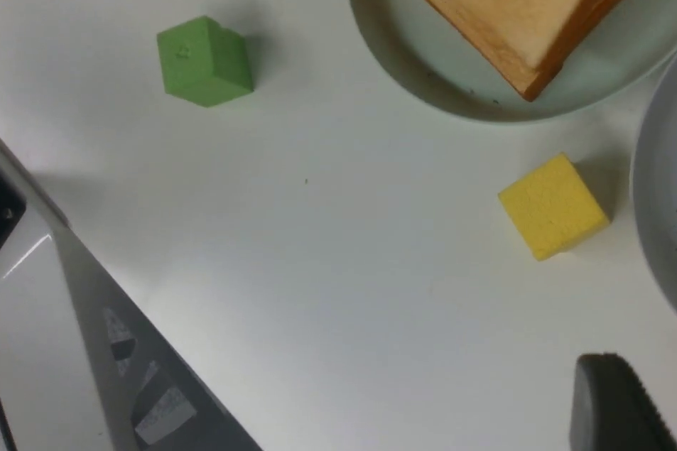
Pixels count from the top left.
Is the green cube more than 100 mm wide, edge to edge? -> nope
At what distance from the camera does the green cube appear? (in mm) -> 350 mm
